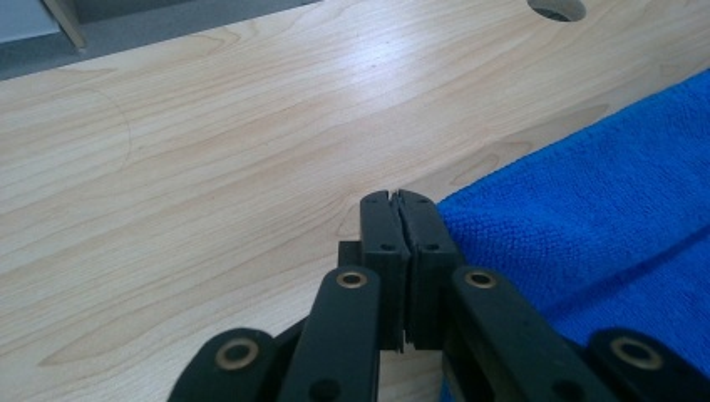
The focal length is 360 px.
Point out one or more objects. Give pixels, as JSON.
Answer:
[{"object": "cloth", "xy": [586, 208]}]

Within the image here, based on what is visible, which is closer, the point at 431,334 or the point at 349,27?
the point at 431,334

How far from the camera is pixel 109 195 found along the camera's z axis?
0.591ft

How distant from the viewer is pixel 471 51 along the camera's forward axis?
0.26 metres

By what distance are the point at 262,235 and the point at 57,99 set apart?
0.16 m

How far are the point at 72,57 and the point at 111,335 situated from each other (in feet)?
4.34

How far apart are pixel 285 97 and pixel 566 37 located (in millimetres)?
222

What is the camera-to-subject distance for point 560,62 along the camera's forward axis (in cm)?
26.0

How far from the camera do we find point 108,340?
5.68 inches

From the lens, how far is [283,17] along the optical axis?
10.63 inches

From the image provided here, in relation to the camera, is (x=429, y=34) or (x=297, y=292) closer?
(x=297, y=292)

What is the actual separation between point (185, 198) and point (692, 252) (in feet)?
0.84

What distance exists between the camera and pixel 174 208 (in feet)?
0.59

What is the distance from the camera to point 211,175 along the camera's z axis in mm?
190

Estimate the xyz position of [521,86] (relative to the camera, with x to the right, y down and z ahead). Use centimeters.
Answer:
(11.3, -7.7, 24.3)

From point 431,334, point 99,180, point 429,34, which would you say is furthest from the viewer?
point 429,34

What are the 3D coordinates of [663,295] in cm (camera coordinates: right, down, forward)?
(14.4, 4.4, 16.7)

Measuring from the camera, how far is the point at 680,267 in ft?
0.58
